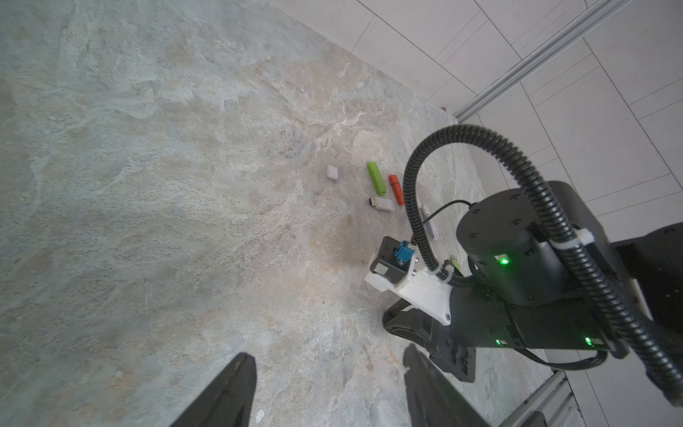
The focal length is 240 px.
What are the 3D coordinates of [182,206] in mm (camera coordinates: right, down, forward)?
(-140, -15, 225)

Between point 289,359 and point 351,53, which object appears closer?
point 289,359

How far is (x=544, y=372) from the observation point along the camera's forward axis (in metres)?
0.515

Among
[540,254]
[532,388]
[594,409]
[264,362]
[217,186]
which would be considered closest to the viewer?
[540,254]

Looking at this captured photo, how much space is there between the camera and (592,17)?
0.549 m

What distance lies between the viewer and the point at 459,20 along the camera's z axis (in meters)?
0.520

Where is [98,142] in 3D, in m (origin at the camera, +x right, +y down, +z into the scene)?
(-0.201, -0.066, 0.205)

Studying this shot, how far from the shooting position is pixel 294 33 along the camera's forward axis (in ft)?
1.346

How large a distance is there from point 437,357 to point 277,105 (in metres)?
0.350

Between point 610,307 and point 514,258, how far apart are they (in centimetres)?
5.2

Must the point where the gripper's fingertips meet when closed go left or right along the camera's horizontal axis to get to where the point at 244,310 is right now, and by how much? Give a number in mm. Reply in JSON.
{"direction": "left", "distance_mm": 82}

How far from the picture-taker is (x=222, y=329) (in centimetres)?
20.9

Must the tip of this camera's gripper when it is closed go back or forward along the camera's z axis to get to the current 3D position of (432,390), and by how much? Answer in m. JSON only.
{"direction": "back", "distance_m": 0.027}

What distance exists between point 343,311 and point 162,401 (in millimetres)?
178

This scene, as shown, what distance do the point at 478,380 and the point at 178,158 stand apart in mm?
512

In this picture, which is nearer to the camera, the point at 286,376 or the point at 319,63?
the point at 286,376

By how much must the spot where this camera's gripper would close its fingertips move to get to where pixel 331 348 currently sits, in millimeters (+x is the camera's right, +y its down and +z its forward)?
(-1, 77, 165)

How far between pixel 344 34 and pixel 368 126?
20.9 cm

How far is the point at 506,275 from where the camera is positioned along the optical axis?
6.97 inches

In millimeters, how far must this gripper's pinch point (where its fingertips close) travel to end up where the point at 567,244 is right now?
150

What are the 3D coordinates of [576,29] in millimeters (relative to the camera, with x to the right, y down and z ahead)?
(583, -434, 570)

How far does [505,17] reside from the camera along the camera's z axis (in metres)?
0.534

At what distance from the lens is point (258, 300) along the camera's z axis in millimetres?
234

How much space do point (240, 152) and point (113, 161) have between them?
11.2 centimetres

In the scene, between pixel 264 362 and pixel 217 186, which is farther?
pixel 217 186

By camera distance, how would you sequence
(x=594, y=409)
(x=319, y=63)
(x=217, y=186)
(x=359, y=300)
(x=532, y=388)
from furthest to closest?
(x=594, y=409), (x=532, y=388), (x=319, y=63), (x=359, y=300), (x=217, y=186)

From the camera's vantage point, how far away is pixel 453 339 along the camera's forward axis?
0.818 ft
